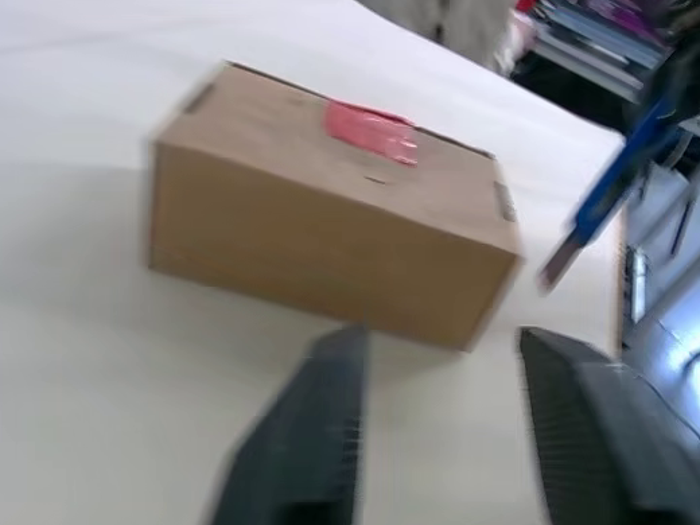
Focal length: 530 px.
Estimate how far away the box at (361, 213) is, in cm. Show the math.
Real size ≈ 13.6 cm
Edge pixels: (155, 155), (519, 259)
Size in pixels = sqrt((519 - 155)^2 + (259 - 155)^2) = 379 px
Distance from the camera = focal length * real size / size in pixels = 530 * 13.6 / 379 = 19.0 cm
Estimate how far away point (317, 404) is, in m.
0.069
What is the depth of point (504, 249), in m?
0.204
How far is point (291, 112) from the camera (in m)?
0.229
